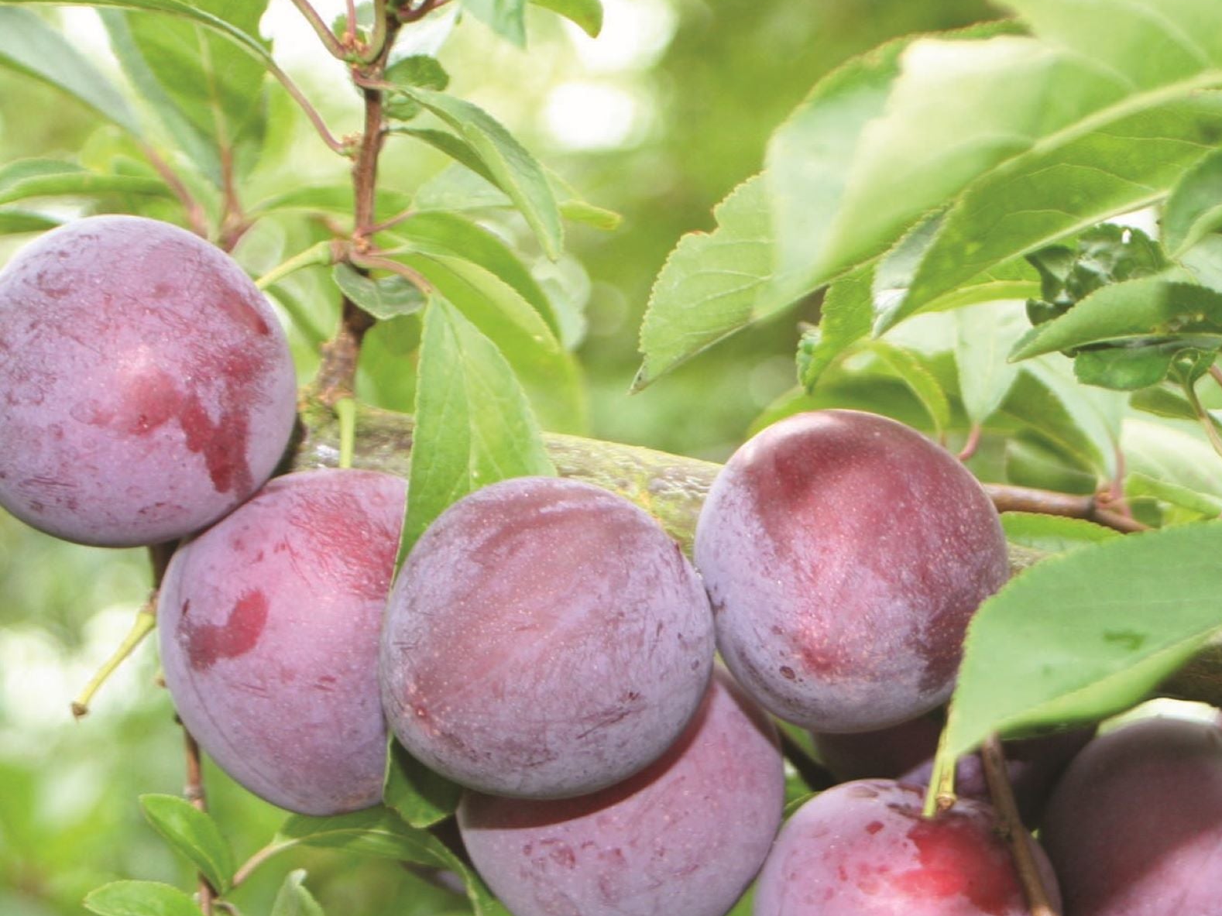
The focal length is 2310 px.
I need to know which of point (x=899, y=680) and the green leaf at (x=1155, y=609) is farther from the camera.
Depth comparison of point (x=899, y=680) and the green leaf at (x=1155, y=609): the farther is point (x=899, y=680).

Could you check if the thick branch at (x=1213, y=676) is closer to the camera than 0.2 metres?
No.

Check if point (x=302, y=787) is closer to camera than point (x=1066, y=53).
No.

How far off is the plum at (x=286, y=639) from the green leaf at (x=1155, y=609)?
The Euclidean distance from the green leaf at (x=1155, y=609) to the plum at (x=286, y=639) measures 0.144 metres.

